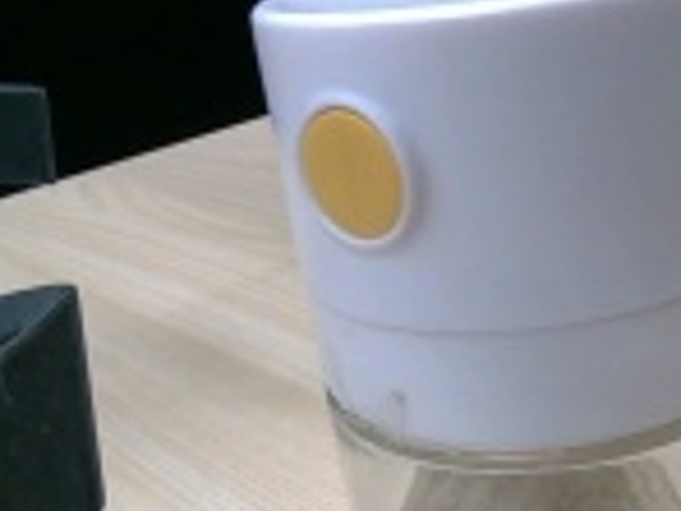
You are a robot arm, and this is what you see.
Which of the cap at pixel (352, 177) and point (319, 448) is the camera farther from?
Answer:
point (319, 448)
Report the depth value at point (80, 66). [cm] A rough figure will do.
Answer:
143 centimeters
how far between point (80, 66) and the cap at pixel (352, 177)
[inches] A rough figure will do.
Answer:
55 inches
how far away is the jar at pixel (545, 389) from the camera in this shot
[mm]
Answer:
107 millimeters
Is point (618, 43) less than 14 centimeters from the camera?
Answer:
yes
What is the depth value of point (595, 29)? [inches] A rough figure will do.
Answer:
4 inches
